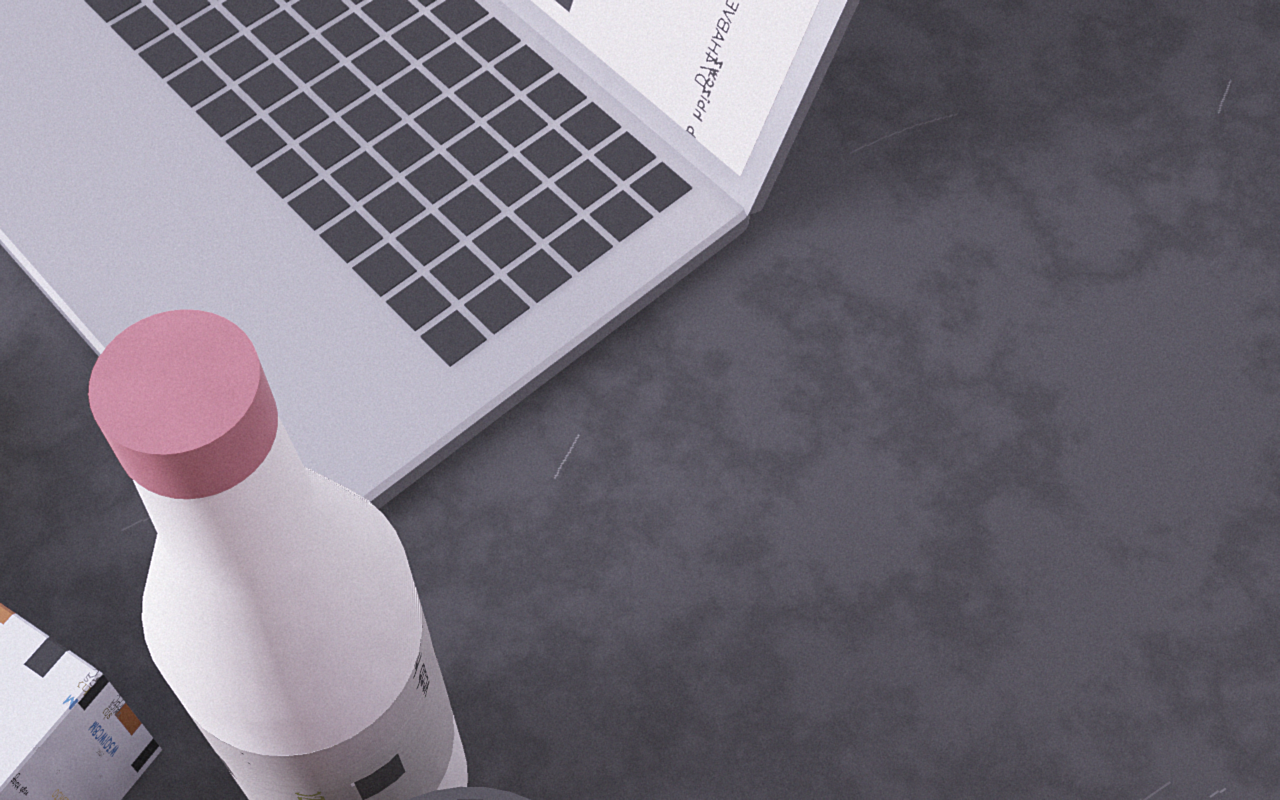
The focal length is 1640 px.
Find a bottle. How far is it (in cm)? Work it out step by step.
Pixel: (270, 579)
Edge pixels: (143, 599), (391, 526)
Span in pixels = √((391 - 143)² + (599 - 526)²) = 259 px
True span ≈ 5.6 cm
Distance = focal length · true span / span in pixels = 1640 · 5.6 / 259 = 35.5 cm
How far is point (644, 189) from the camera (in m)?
0.585
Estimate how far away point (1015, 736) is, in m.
0.496
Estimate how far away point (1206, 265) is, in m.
0.584
